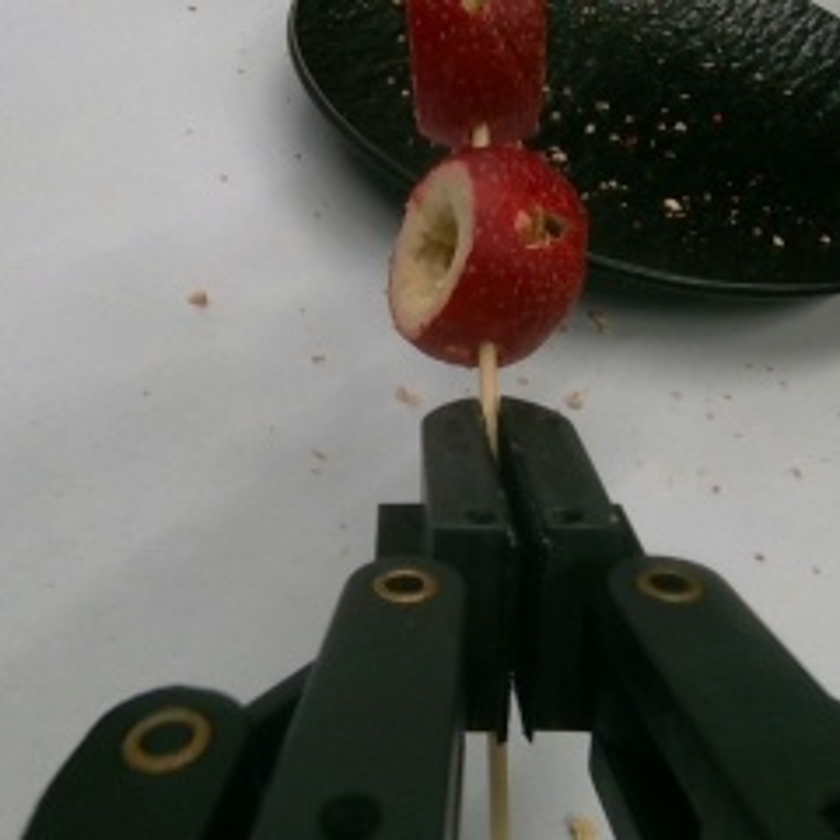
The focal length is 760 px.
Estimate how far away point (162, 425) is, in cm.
15.4
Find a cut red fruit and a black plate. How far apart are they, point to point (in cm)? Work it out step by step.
Cut red fruit: pixel (495, 236), depth: about 8.3 cm
Black plate: pixel (757, 148), depth: about 23.7 cm
Difference across the image: about 11.9 cm
Depth difference = 23.7 - 8.3 = 15.4 cm
Straight-line distance = sqrt(difference across the image^2 + depth difference^2) = sqrt(11.9^2 + 15.4^2) = 19.5 cm
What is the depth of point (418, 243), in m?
0.096
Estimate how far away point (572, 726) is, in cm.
7.9
